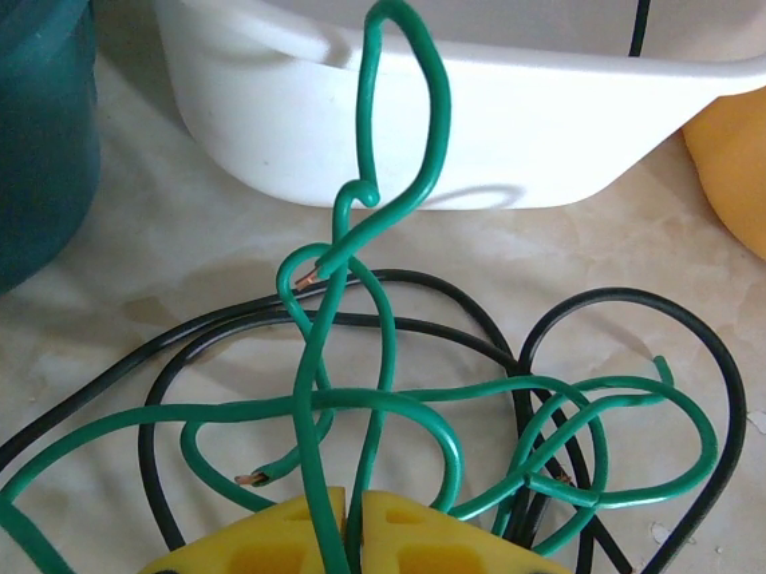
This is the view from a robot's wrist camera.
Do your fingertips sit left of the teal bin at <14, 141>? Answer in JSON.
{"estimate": false}

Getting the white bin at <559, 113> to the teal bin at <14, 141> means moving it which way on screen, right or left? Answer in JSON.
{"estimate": "left"}

